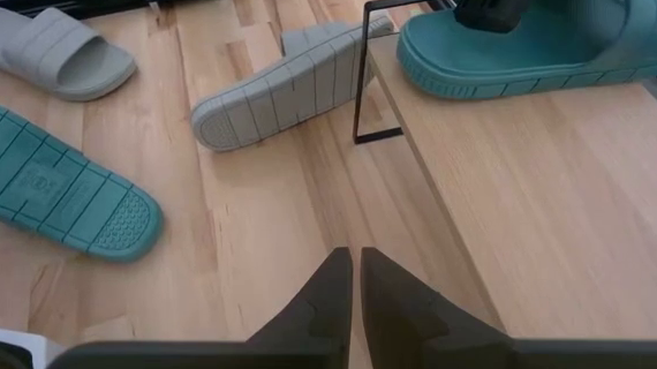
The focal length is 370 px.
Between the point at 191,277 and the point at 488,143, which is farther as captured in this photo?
the point at 191,277

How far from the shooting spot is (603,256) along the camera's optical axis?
22.8 centimetres

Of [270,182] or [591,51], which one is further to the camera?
[270,182]

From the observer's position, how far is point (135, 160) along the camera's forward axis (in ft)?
1.474

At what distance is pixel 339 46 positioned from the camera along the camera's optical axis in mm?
403

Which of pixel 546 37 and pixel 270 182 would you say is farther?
pixel 270 182

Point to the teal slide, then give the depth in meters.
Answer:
(535, 49), 0.287 meters

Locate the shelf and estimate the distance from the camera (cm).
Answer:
(513,168), 26.2 cm

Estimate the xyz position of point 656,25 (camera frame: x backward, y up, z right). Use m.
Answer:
(-0.257, 0.107, 0.223)

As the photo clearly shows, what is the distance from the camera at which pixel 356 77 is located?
45.3 centimetres

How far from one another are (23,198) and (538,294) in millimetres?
449

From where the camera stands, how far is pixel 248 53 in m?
0.547

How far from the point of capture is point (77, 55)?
1.629 feet

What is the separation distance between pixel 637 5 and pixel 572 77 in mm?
55

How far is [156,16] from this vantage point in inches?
23.49

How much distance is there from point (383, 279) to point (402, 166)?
1.209 feet

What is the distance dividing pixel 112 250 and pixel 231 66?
0.987 ft

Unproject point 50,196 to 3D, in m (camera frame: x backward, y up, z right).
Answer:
(-0.364, -0.012, -0.276)

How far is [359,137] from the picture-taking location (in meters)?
0.460
